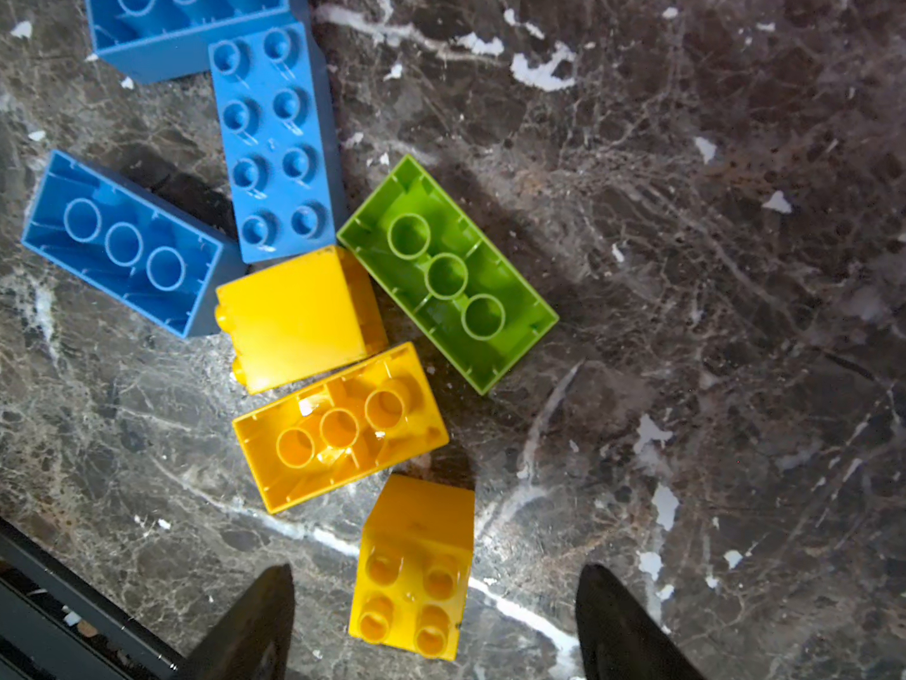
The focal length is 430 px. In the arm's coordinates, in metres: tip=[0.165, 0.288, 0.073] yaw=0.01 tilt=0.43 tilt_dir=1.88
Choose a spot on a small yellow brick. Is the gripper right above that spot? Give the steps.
Small yellow brick: at (413, 570)
Going straight down, the gripper lands at: (441, 522)
Gap right in the picture ~ -0.007 m
Gap up in the picture ~ -0.010 m
Picture right, in the arm's axes = (cos(yaw), sin(yaw)) = (cos(0.01), sin(0.01)) = (1.000, 0.010)
Picture up, in the arm's axes = (-sin(yaw), cos(yaw)) = (-0.010, 1.000)
Move = gap right * picture right + gap up * picture up = -0.007 * (1.000, 0.010) + (-0.010) * (-0.010, 1.000) = (-0.007, -0.010) m
Target = tip + move = (0.165, 0.288) + (-0.007, -0.010) = (0.158, 0.278) m
Distance to move = sqrt((-0.007)**2 + (-0.010)**2) = 0.012 m
Lined up (within 0.02 m)? 0.012 < 0.02, so yes
